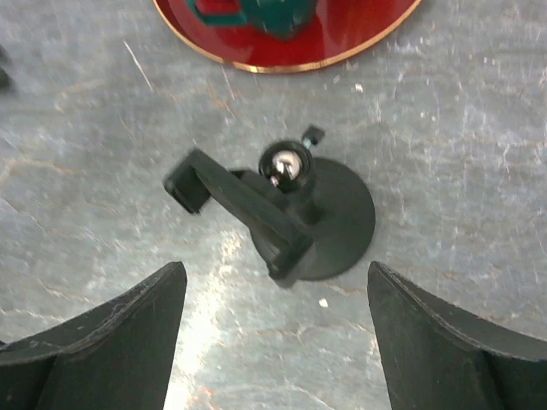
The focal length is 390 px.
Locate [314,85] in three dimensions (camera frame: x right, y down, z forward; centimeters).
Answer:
(4.0, -11.6, 37.8)

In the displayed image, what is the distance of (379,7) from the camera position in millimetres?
377

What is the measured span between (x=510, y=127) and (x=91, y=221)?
40.5 cm

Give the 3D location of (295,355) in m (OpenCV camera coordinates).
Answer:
(0.020, 0.131, 0.334)

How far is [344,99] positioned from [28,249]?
13.82 inches

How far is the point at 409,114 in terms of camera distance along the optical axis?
14.06 inches

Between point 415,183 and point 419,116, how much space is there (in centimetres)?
6.3

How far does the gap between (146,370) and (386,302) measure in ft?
0.24

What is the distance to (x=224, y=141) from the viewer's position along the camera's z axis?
383 millimetres

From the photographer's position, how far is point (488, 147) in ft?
1.11

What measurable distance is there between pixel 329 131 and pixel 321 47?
8.5cm

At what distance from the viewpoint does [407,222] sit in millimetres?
339

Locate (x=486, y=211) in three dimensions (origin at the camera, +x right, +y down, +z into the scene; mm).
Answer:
(184, 6, 330)

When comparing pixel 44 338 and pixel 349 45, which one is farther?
pixel 349 45

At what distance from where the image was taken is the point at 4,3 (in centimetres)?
46.4

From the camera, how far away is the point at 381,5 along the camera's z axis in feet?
1.24

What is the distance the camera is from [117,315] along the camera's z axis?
0.09 meters

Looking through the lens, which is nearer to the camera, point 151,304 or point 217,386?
point 151,304

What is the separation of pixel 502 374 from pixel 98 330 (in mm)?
78

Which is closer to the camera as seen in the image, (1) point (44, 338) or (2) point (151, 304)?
(1) point (44, 338)

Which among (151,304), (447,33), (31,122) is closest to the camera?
(151,304)

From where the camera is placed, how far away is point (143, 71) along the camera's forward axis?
1.359ft

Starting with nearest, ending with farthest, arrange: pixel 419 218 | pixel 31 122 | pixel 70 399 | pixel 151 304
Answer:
1. pixel 70 399
2. pixel 151 304
3. pixel 419 218
4. pixel 31 122
